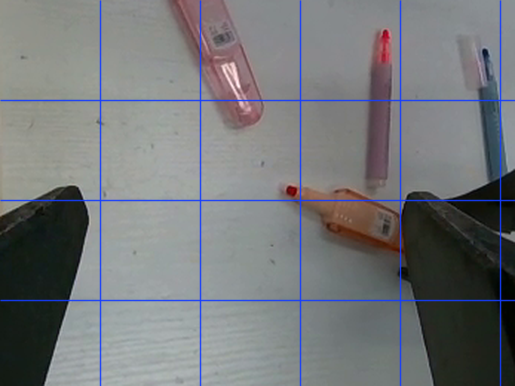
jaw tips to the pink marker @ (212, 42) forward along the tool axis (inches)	6.3
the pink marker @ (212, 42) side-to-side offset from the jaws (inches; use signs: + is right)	-0.9
